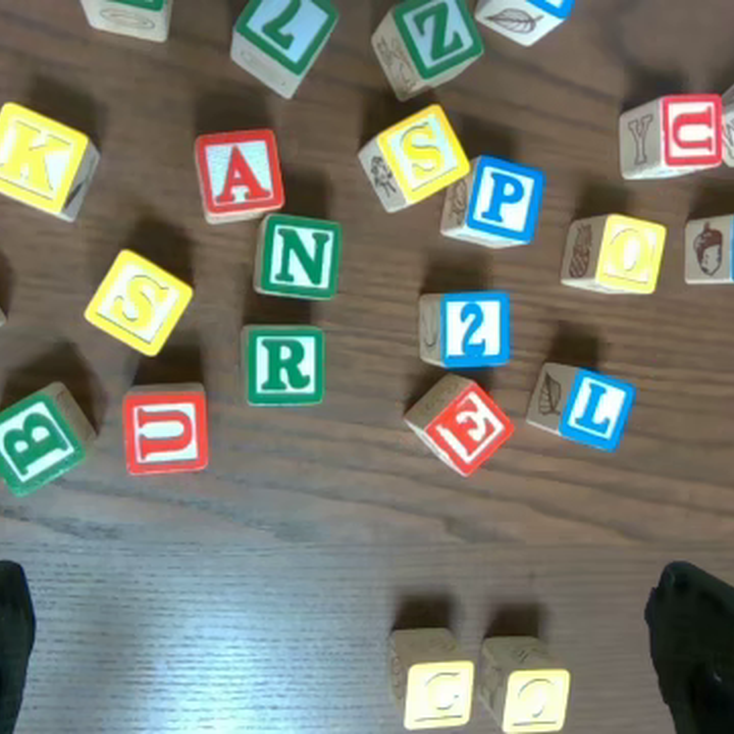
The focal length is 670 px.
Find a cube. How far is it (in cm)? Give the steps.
Location: (141, 296)
Edges: (102, 282), (174, 324)
Apparent size = √((174 - 102)² + (324 - 282)²) = 83 px
Actual size ≈ 3.0 cm
Distance from the camera = focal length × actual size / apparent size = 670 × 3.0 / 83 = 24.2 cm
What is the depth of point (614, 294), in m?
0.317
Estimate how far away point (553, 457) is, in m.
0.319
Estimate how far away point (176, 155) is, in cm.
27.0
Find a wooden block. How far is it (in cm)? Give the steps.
Location: (33, 439)
Edges: (15, 403), (60, 474)
Apparent size = √((60 - 15)² + (474 - 403)²) = 84 px
Actual size ≈ 3.0 cm
Distance from the camera = focal length × actual size / apparent size = 670 × 3.0 / 84 = 23.9 cm
